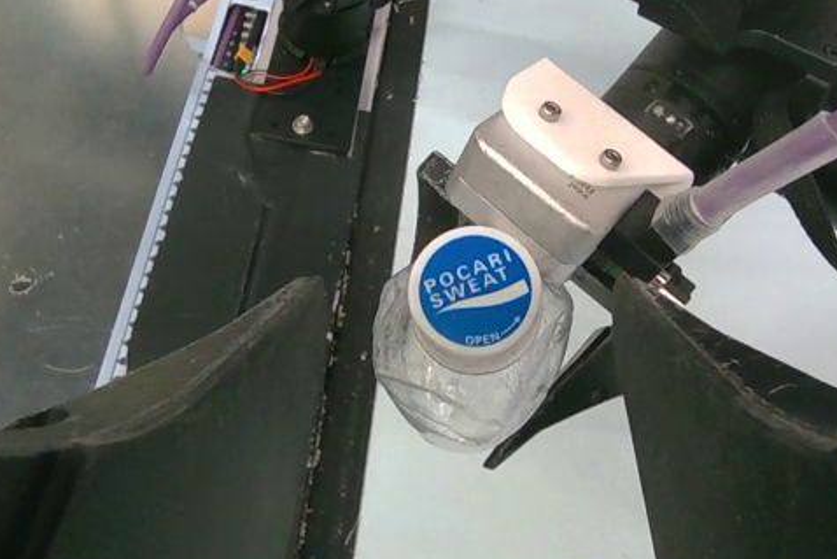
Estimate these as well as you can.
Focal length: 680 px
Planning a pinch grasp on the blue-topped cap: how wide is it? Use m. Tell me briefly. Close to 0.028 metres.
Tell me the distance from the viewpoint to the blue-topped cap. Use m. Tell me briefly. It's roughly 0.144 metres from the lens.
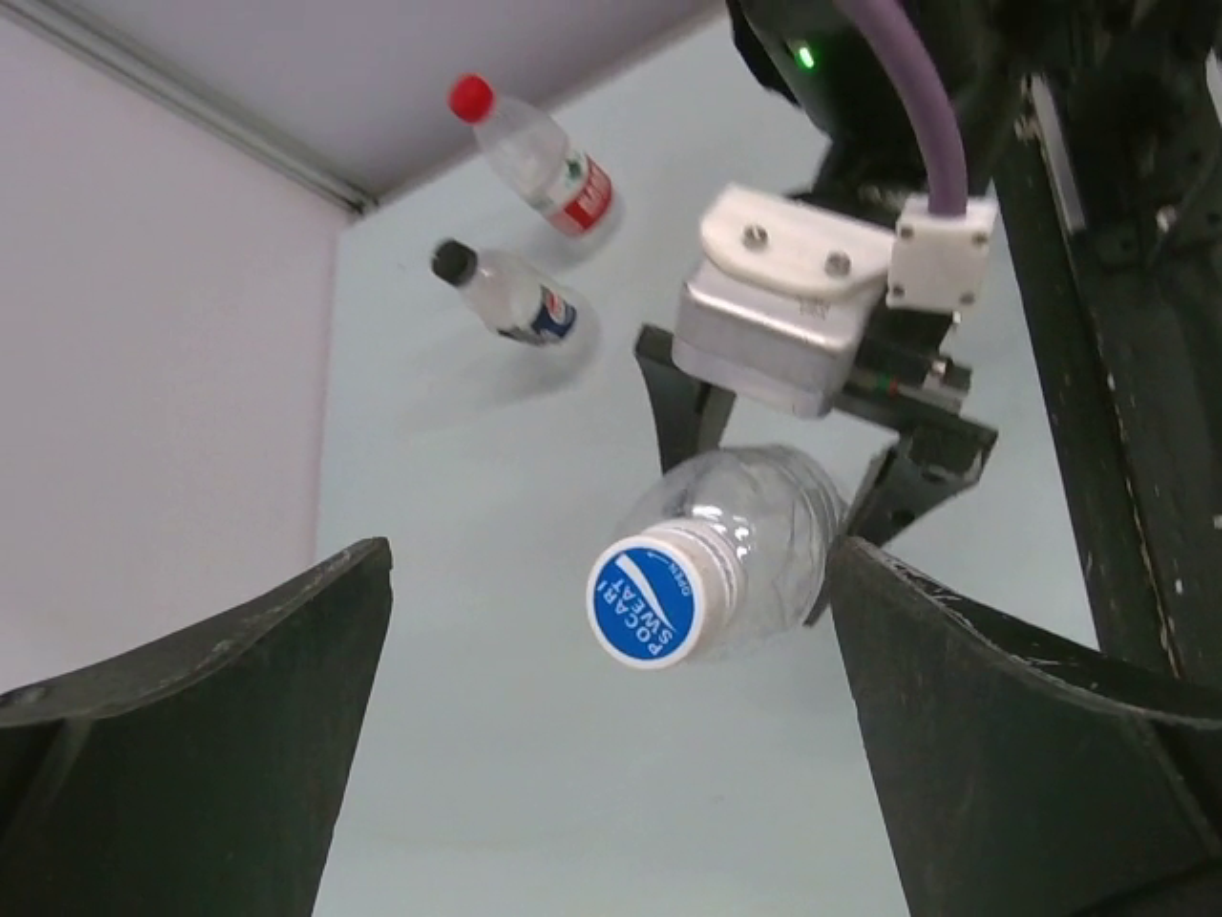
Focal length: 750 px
Planning a pinch grasp on the red-capped bottle: how wide is it? Use m. Tell me briefly. Close to 0.059 metres.
Tell me the distance from the viewpoint to the red-capped bottle. Use m. Tell me briefly. It's roughly 0.591 metres from the lens.
